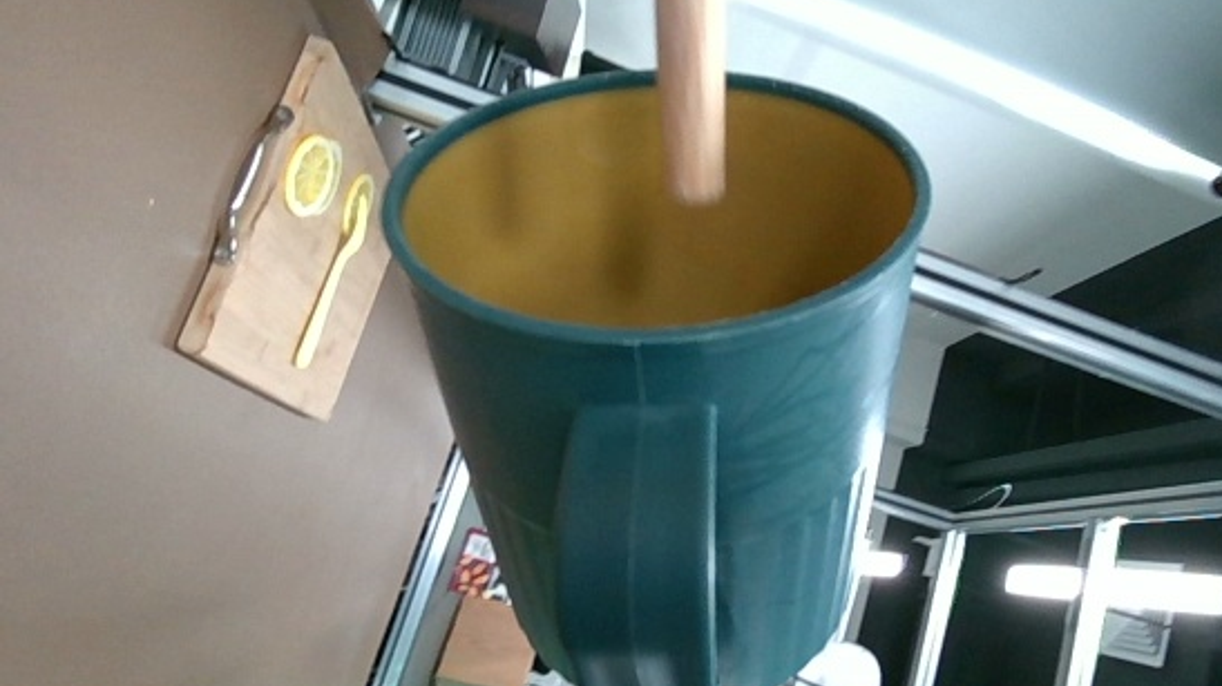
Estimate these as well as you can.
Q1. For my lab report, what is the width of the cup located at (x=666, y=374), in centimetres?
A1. 6.4 centimetres, roughly.

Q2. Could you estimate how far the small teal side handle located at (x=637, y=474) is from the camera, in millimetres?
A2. About 102 millimetres from the camera.

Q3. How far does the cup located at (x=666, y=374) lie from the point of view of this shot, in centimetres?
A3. The camera is 10.4 centimetres from the cup located at (x=666, y=374).

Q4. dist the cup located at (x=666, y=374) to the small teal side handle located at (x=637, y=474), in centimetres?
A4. roughly 1.3 centimetres

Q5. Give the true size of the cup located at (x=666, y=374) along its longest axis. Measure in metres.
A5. Around 0.108 metres, longest side.

